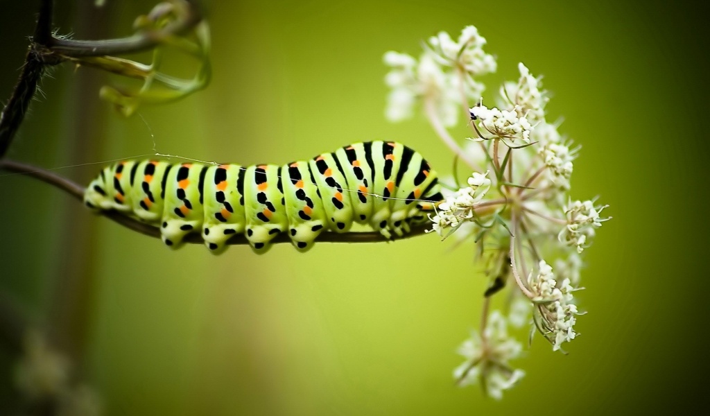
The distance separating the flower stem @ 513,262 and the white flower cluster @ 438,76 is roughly 3.1cm.
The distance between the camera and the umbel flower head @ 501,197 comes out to 7.8cm.
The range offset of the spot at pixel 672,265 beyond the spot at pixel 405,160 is 2.9cm.
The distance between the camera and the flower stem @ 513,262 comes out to 7.3cm.
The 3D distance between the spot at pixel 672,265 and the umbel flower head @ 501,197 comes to 4.1cm.
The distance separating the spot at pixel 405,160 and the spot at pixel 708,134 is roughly 5.5cm.
